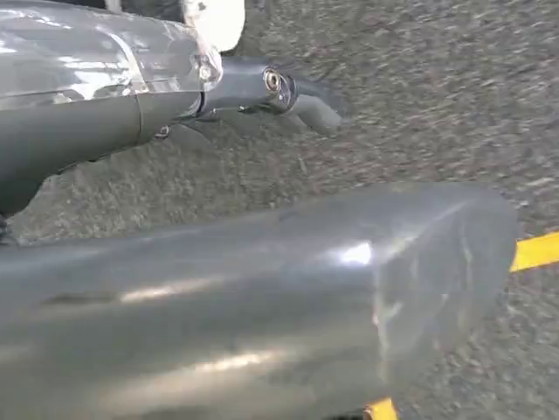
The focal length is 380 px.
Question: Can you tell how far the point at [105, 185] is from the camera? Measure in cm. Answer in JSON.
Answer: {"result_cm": 58.0}

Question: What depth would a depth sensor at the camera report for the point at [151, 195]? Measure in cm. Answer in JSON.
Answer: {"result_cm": 56.0}

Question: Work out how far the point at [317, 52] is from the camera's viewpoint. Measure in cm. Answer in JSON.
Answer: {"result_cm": 49.9}

